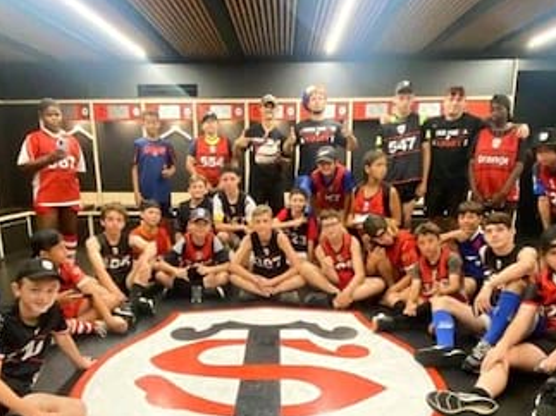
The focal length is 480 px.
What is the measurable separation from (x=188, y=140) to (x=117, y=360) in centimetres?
494

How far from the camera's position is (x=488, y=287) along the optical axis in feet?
8.75

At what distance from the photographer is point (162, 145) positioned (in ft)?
17.0

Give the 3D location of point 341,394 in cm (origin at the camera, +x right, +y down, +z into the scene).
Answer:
(31, 91, 221)

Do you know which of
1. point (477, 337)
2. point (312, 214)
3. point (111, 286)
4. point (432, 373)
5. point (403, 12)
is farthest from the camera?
point (403, 12)

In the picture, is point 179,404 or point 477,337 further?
point 477,337

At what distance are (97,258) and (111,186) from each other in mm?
3996

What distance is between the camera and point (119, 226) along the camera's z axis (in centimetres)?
381

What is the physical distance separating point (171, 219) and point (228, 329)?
2.06 m

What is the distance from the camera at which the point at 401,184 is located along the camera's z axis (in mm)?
4426

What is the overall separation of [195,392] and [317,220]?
2084mm

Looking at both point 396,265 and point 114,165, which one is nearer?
point 396,265

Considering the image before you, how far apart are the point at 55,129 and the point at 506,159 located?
12.5 ft

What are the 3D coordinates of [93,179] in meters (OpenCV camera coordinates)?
(-2.74, -0.38, 7.38)

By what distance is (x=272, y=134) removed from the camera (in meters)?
4.89

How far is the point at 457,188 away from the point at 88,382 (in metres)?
3.37

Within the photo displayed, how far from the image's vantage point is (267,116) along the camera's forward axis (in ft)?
15.2

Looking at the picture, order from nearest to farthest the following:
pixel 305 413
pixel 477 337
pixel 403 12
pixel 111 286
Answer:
pixel 305 413 < pixel 477 337 < pixel 111 286 < pixel 403 12

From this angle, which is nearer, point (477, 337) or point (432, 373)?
point (432, 373)

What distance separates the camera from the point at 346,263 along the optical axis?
3.77 metres

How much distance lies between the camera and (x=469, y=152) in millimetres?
4201

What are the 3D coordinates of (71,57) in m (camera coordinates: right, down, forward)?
(-2.96, -2.12, 7.34)

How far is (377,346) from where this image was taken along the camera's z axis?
283cm
